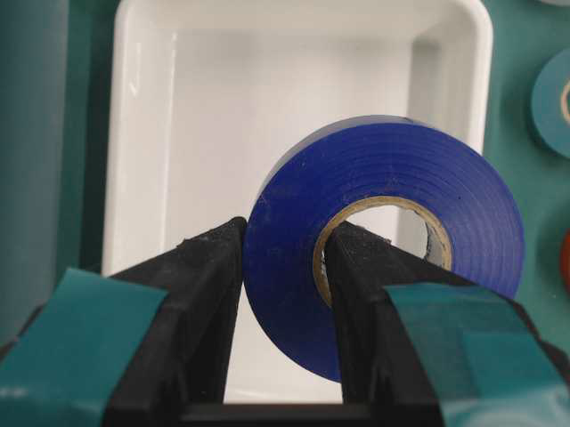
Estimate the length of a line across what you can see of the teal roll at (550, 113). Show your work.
Physical span ≈ 5.3 cm
Endpoints: (550, 60), (550, 147)
Span in the image = 147 − 60 = 87 px
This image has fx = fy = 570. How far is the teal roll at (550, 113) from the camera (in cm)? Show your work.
Depth = focal length × physical span / span in the image = 570 × 5.3 / 87 = 34.7 cm
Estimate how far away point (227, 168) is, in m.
0.384
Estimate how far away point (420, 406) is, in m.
0.067
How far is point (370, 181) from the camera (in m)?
0.135
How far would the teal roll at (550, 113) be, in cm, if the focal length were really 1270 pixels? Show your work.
Depth = focal length × physical span / span in the image = 1270 × 5.3 / 87 = 77.4 cm
